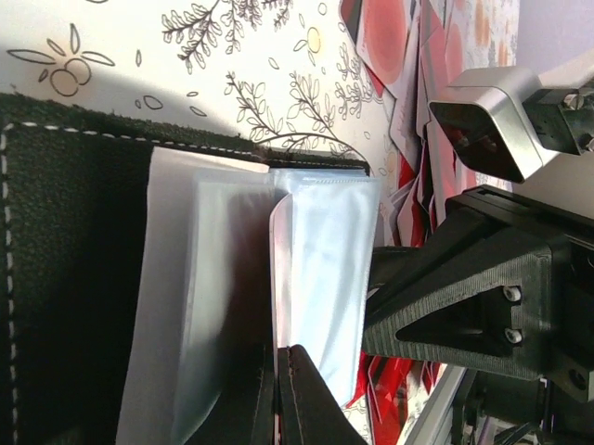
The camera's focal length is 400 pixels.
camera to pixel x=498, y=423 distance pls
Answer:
about 0.483 meters
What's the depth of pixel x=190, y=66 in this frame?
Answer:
about 0.098 meters
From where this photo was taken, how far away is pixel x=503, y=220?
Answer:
about 0.180 meters
